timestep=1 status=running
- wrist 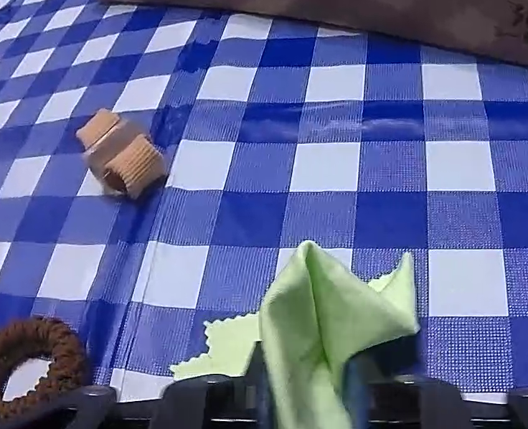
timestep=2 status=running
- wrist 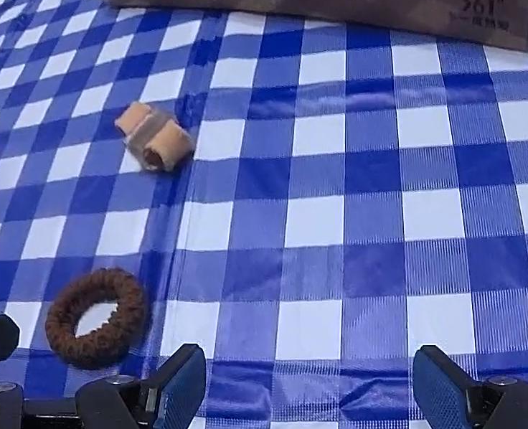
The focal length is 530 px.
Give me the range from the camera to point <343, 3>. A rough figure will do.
32 cm.
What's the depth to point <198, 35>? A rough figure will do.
37 cm.
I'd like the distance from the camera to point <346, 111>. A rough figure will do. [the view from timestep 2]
29 cm.
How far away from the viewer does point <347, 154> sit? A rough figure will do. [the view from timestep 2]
27 cm.
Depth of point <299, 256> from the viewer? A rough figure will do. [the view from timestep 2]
25 cm.
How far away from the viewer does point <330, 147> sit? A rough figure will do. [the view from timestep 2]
28 cm.
